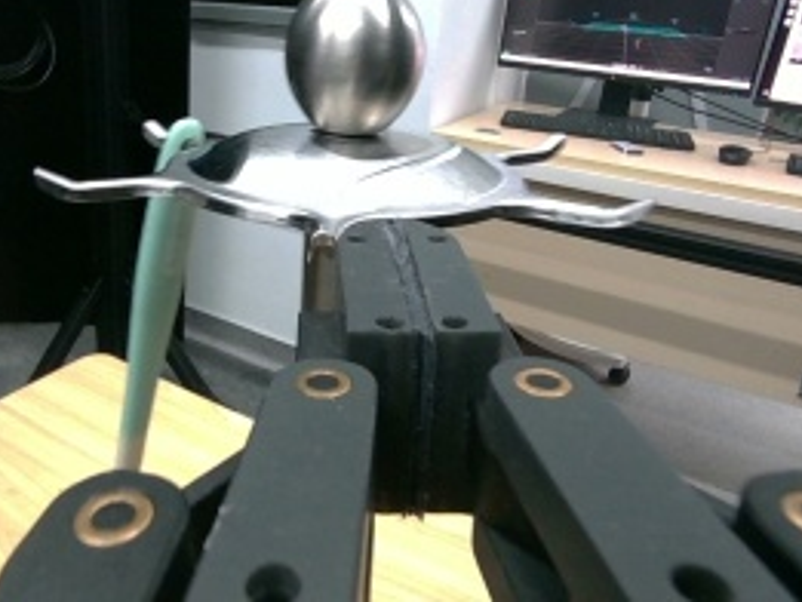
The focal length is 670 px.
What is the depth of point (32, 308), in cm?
183.2
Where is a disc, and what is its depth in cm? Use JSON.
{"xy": [345, 179], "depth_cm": 14.2}
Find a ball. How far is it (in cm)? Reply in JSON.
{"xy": [354, 53], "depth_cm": 14.5}
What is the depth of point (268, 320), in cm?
190.1
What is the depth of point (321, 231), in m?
0.12
